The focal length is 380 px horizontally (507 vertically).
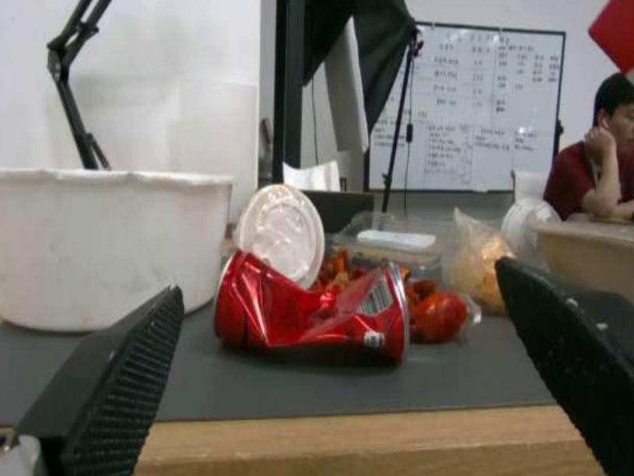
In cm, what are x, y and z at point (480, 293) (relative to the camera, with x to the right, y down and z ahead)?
(15.7, 4.1, 36.8)

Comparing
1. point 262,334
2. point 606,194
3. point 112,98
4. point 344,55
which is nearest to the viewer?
point 262,334

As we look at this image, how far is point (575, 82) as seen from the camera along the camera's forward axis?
288.0cm

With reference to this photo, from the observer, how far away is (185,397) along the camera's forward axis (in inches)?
8.32

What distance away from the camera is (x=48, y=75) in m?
0.706

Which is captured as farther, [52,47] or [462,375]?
[52,47]

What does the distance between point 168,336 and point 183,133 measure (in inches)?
27.24

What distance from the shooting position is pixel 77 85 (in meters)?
0.712

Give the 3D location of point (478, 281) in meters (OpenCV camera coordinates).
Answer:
(0.155, 0.032, 0.367)

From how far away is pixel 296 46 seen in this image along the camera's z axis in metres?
0.914

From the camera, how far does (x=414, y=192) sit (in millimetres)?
2768

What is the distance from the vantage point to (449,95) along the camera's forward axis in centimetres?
272.7

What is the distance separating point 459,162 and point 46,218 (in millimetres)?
2838

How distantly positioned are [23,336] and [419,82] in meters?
2.734

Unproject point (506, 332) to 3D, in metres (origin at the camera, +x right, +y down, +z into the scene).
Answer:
(0.164, 0.062, 0.331)

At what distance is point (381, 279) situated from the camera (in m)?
0.259

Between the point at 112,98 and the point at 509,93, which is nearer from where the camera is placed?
the point at 112,98

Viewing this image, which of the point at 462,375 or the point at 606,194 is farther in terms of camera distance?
the point at 606,194

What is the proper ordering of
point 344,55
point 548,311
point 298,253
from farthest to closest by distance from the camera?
1. point 344,55
2. point 298,253
3. point 548,311

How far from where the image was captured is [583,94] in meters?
2.896

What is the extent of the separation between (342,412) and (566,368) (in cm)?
13.4

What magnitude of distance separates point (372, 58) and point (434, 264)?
1078mm

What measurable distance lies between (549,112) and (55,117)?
3.114m
